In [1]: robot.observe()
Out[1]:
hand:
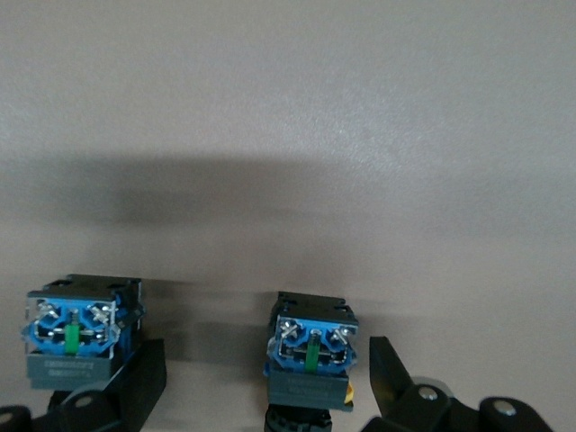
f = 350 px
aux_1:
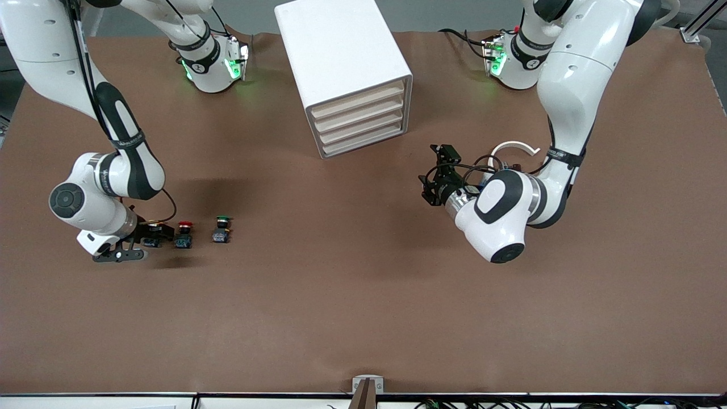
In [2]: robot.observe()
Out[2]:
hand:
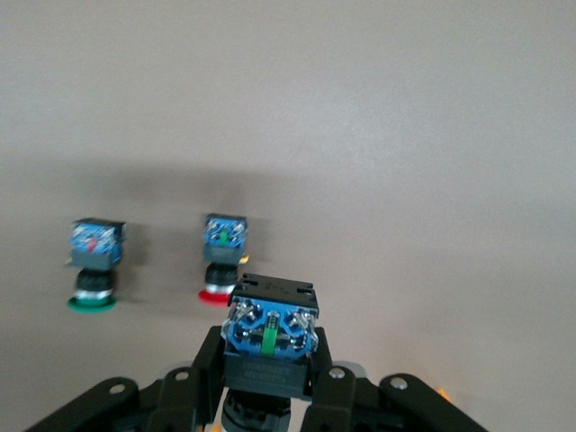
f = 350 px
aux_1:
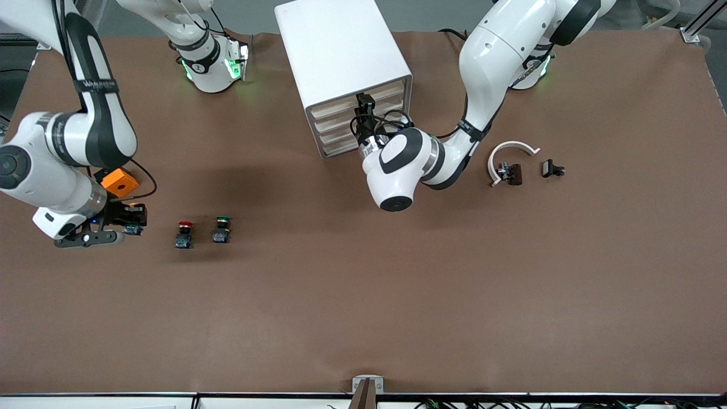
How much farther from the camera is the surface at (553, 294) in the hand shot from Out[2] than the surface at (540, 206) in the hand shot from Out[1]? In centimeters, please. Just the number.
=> 18.4
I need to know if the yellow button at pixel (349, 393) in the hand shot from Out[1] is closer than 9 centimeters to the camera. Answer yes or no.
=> no
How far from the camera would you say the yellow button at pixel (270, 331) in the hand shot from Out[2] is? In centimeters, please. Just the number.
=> 13.4
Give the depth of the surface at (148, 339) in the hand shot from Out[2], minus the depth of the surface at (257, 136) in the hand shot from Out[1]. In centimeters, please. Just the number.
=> 18.6
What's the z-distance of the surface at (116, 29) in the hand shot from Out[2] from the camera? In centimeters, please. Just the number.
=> 28.7
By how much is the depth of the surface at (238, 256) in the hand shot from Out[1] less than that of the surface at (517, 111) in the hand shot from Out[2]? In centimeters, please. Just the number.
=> 15.2
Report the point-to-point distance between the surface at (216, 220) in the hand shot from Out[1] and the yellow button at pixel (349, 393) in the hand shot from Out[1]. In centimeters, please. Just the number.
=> 9.6
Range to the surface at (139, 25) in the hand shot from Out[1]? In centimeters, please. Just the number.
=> 14.3
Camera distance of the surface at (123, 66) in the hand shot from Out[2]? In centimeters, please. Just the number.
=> 29.3
